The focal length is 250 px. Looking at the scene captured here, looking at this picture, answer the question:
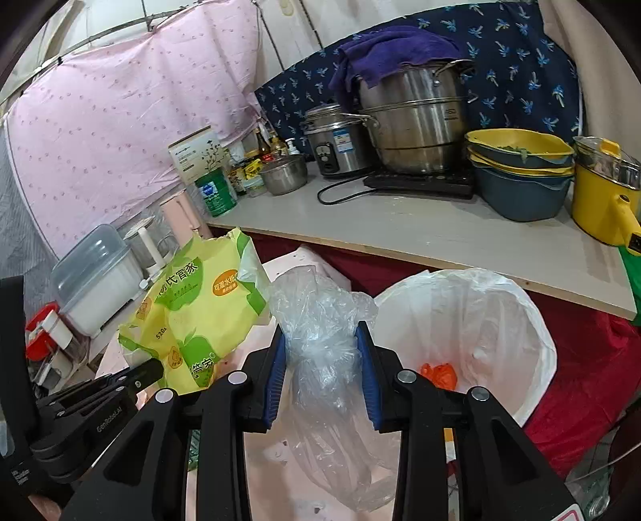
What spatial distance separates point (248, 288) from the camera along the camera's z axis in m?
0.143

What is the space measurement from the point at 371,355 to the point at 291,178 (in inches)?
33.74

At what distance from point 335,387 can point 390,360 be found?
0.113ft

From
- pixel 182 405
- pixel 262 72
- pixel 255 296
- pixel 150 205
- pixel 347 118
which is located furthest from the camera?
pixel 262 72

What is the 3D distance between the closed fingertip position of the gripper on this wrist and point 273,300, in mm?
34

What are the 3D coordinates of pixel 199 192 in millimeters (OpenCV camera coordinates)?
(-515, -324, 921)

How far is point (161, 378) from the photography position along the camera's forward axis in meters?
0.171

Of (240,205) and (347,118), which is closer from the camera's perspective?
(347,118)

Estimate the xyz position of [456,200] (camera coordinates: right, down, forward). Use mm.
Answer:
(295, -150, 472)

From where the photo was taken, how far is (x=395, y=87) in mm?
399

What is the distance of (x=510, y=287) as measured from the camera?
0.253 metres

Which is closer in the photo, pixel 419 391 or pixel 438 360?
pixel 419 391

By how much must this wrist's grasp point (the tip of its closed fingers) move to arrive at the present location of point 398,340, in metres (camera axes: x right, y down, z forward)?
(0.122, 0.079, 0.249)

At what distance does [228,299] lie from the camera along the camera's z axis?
150mm

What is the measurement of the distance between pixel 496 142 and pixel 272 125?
1.188 metres

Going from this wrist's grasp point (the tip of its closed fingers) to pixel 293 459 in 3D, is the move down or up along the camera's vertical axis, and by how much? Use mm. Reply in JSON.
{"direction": "down", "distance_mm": 165}

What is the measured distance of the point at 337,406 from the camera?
0.106 metres

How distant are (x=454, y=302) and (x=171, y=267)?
372 millimetres

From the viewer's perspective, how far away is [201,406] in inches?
2.58

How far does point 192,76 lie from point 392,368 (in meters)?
1.404

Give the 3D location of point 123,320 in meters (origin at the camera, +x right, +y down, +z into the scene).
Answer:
(-0.706, 0.179, 0.659)

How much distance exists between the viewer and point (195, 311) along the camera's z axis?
161 mm

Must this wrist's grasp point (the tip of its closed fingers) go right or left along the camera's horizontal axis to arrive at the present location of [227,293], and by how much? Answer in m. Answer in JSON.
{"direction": "left", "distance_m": 0.062}

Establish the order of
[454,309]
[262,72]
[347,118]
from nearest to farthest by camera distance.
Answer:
[454,309] < [347,118] < [262,72]

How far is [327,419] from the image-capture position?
10.6 cm

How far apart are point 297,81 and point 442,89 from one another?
806 millimetres

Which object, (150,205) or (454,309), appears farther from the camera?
(150,205)
